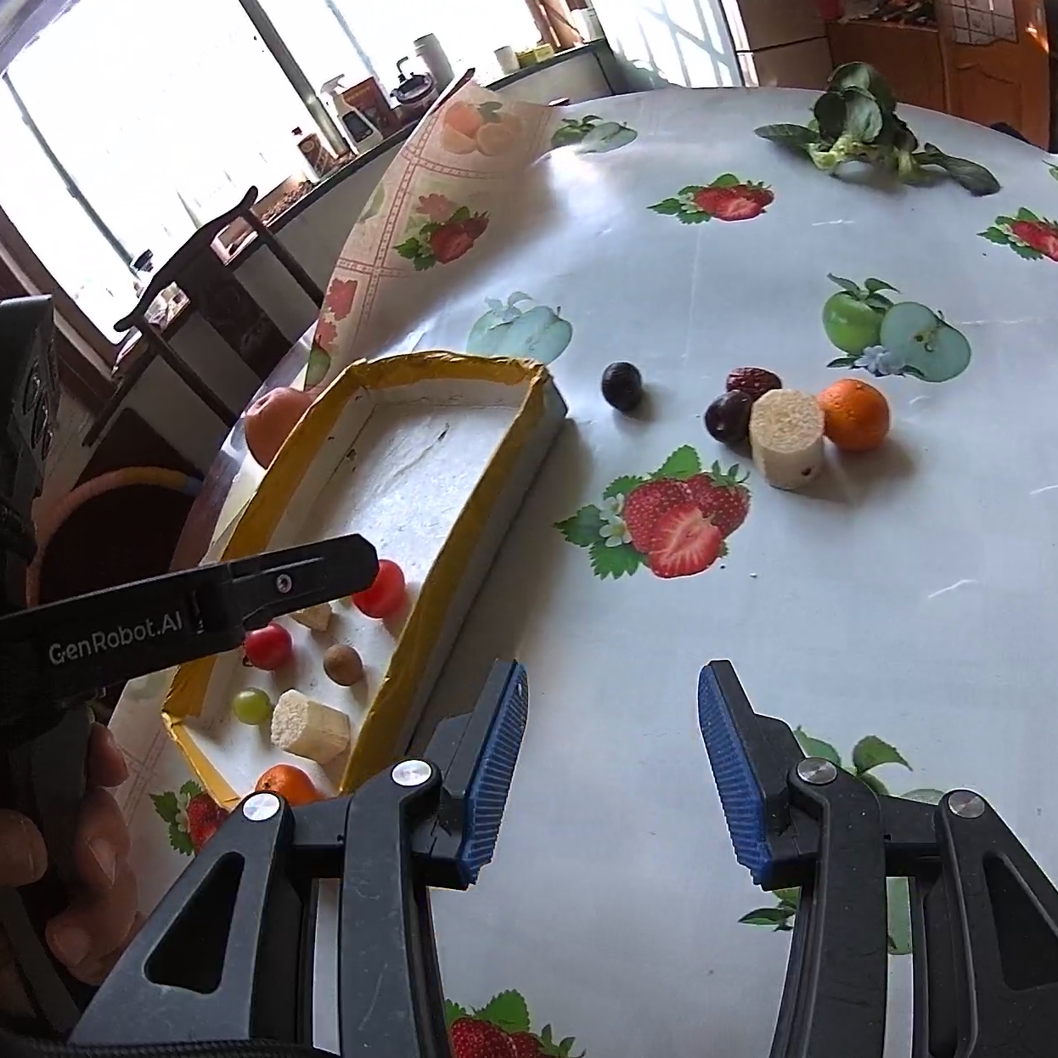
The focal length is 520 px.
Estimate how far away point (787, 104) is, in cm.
35.3
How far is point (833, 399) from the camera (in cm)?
22.0
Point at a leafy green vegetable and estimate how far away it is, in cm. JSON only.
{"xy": [863, 137], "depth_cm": 29.8}
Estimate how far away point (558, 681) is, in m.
0.222
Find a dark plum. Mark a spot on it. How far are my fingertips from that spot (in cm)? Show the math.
Where the fingertips would meet: at (612, 681), depth ~ 12.9 cm
Dark plum: at (621, 385), depth ~ 28.1 cm
Forward = object depth - fingertip depth = 28.1 - 12.9 = 15.2 cm
Right of the fingertips ~ 0.7 cm
Down from the fingertips ~ -12.0 cm
Total distance = sqrt(forward**2 + right**2 + down**2) = sqrt(15.2**2 + 0.7**2 + (-12.0)**2) = 19.4 cm
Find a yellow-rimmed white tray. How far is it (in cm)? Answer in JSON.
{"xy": [460, 549], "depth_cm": 23.5}
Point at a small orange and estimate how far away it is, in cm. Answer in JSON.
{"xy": [288, 783], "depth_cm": 20.3}
